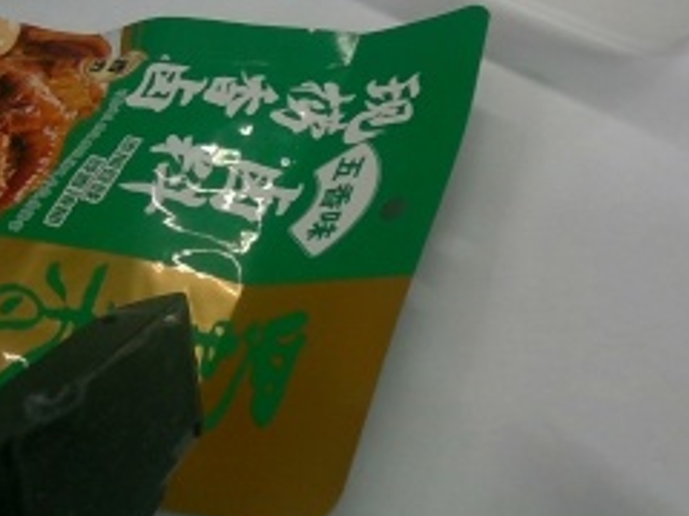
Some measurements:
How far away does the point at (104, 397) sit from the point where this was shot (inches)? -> It's 2.8 inches away.
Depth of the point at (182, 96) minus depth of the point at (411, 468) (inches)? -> Around 3.0 inches, I think.
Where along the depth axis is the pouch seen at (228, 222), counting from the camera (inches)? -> Around 7.3 inches.
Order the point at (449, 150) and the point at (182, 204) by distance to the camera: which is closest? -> The point at (449, 150) is closest.
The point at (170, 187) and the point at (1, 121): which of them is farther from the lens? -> That's the point at (1, 121).
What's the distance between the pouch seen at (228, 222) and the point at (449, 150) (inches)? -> 2.6 inches
